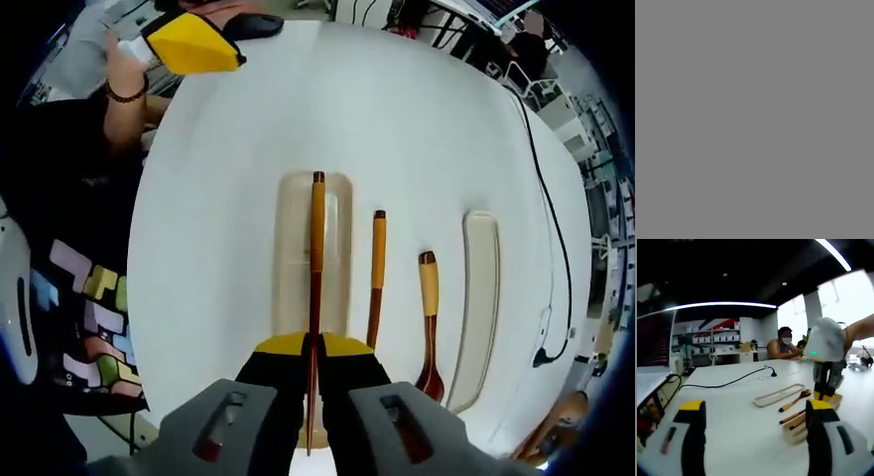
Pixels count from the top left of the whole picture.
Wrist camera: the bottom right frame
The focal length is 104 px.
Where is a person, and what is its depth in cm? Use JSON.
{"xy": [781, 344], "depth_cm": 146.2}
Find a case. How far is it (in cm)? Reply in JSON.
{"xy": [793, 432], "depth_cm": 17.0}
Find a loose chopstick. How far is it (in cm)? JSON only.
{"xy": [792, 416], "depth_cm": 22.8}
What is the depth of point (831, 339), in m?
0.125
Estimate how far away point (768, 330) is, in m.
5.134
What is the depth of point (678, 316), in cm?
385.8
